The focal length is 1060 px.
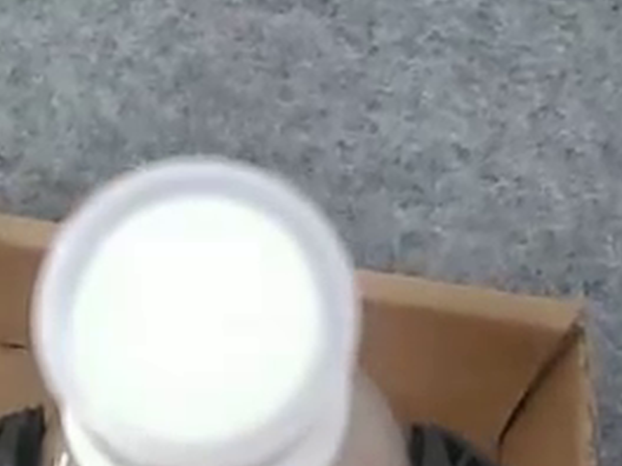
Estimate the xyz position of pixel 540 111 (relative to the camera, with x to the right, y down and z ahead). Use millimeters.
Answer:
(57, -30, 275)

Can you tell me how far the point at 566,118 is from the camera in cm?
27.4

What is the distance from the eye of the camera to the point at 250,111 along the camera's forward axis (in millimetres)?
273

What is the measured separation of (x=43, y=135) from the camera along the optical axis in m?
0.268

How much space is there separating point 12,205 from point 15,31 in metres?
0.056

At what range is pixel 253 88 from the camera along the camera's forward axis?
0.277 meters

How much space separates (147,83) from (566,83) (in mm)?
107

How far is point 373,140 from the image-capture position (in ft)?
0.885

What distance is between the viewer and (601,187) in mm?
265

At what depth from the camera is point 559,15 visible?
29.2 cm

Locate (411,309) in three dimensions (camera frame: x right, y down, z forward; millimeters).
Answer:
(17, 13, 183)

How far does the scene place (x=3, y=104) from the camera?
0.272 metres

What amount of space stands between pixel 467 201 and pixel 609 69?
0.055 metres

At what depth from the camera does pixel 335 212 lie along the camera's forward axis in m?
0.258

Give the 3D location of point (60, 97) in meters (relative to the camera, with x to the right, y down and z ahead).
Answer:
(-0.065, -0.035, 0.274)

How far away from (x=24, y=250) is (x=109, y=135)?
88mm

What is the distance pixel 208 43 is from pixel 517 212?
0.303 ft
